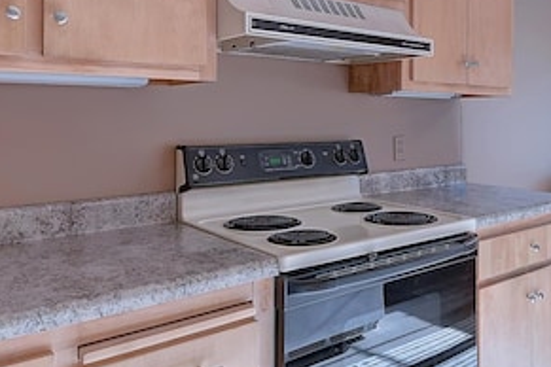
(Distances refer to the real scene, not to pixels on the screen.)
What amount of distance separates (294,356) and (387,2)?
50.9 inches

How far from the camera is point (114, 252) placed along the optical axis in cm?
160

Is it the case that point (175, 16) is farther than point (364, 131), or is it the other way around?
point (364, 131)

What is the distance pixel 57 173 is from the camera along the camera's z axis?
181 centimetres

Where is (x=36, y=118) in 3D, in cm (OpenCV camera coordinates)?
(-66, -20, 176)

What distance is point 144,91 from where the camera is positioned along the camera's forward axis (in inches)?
75.5

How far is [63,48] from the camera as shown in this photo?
1.49 metres

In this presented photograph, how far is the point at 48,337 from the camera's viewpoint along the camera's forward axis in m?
1.24

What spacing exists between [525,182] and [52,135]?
8.51 ft

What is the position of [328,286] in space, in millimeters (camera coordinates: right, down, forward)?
(149, 267, 1562)

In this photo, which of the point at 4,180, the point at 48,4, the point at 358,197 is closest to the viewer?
the point at 48,4

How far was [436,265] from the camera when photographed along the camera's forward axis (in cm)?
179

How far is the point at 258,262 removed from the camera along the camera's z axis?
4.84ft

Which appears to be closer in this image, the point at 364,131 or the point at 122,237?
the point at 122,237

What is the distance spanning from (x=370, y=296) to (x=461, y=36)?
125cm

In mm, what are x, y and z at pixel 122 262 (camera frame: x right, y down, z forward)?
(-356, 179, 1507)

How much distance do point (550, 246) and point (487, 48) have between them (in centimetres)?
90

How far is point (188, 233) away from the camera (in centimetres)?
182

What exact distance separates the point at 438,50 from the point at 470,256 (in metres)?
0.86

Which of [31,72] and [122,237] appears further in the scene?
[122,237]

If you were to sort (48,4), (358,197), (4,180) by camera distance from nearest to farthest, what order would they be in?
(48,4), (4,180), (358,197)

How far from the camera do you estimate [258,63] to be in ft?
6.99

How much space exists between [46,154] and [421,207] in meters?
1.26
